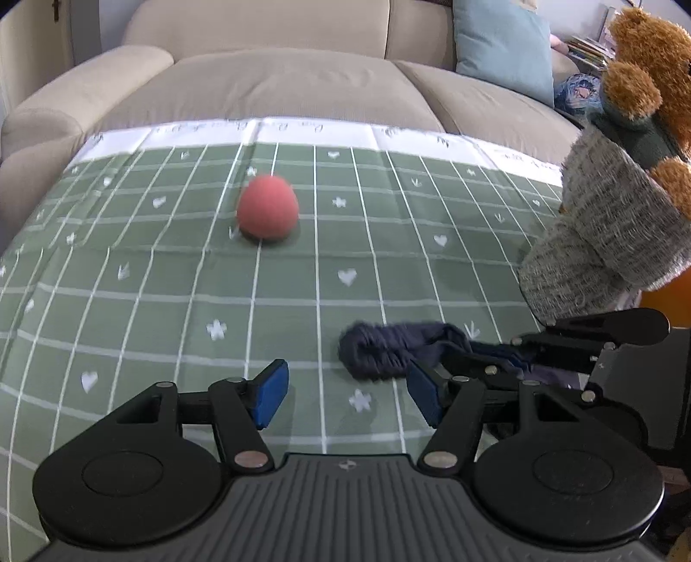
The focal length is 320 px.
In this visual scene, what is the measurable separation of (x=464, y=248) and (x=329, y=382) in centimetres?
18.3

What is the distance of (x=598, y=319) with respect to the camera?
151 mm

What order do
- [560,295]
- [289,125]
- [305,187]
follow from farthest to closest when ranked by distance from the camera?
1. [289,125]
2. [305,187]
3. [560,295]

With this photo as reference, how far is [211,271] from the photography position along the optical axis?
0.764 feet

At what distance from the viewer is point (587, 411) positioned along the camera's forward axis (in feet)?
0.346

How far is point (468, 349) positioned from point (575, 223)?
0.416 ft

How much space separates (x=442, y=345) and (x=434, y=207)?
0.178m

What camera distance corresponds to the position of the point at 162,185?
0.294m

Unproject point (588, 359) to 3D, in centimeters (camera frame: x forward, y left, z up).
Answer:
(13.5, -13.0, -3.8)

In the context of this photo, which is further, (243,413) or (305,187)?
(305,187)

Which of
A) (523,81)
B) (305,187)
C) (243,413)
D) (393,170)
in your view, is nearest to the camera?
(243,413)

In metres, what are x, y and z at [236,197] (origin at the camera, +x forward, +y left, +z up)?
(0.292, 0.108, 0.089)

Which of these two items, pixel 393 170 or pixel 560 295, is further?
pixel 393 170

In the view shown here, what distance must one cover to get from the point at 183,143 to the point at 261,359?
1.076 feet

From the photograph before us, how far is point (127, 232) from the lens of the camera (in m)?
0.246

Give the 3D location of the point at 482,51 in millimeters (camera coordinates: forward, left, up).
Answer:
(773, -439, 779)

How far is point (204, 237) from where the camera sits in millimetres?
255

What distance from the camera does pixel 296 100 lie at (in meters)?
0.479

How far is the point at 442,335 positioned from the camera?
210 mm

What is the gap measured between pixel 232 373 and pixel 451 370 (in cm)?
13.8

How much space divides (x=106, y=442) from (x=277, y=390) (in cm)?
7.3

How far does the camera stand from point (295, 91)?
50.2cm

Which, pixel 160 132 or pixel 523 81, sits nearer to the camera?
pixel 160 132
